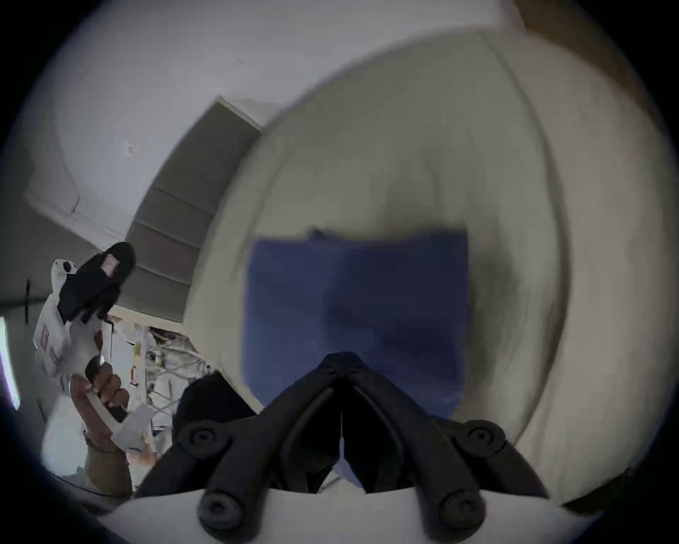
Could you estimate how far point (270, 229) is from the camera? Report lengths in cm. It's roughly 30.7 cm from the lens.
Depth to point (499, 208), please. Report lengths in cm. That's 11.1 cm.
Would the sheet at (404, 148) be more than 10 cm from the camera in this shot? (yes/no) yes
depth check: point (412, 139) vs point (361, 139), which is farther That's point (361, 139).
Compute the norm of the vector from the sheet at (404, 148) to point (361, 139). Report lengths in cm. Best guess: 8.1 cm.
